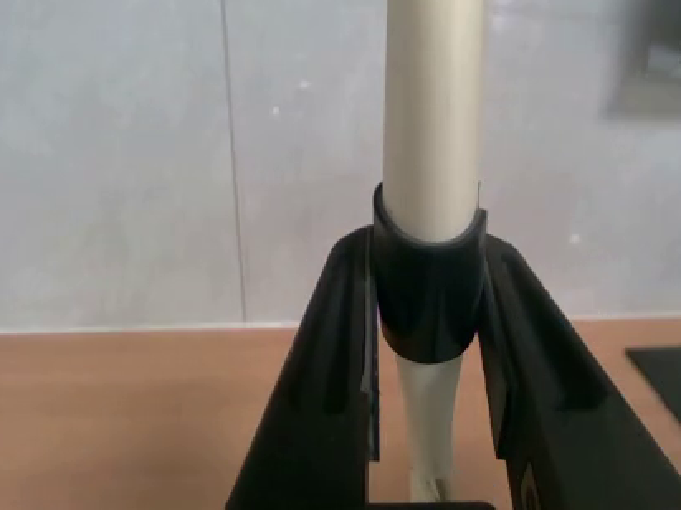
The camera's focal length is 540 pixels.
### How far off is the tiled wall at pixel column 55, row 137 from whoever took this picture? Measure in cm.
about 57.2 cm

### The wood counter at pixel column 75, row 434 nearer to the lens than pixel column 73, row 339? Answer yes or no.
yes

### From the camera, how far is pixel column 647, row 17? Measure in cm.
about 54.4 cm

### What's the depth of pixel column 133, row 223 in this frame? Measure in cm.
about 63.3 cm

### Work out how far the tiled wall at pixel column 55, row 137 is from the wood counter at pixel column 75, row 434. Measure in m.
about 0.298 m

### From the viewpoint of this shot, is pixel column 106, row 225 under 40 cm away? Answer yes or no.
no

